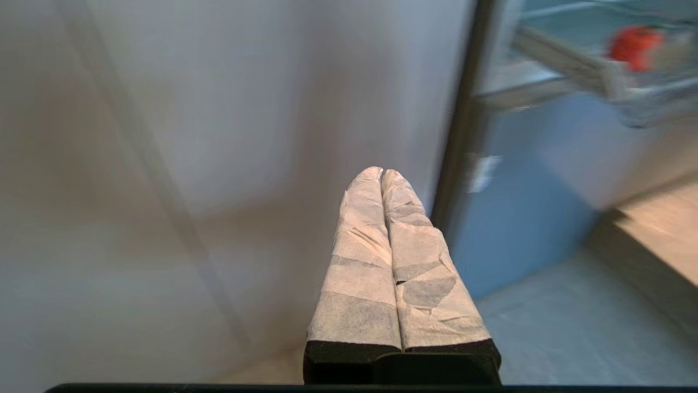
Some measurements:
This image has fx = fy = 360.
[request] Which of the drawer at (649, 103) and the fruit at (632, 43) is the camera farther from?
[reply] The fruit.
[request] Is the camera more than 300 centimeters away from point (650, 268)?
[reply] No.
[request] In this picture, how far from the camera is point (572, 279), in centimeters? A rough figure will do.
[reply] Approx. 131 centimeters.
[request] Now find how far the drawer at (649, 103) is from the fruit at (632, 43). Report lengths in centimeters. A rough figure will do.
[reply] Approx. 18 centimeters.
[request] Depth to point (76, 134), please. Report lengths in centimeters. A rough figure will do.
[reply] Approx. 46 centimeters.
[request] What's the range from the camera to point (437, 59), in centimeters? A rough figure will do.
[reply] Approx. 60 centimeters.
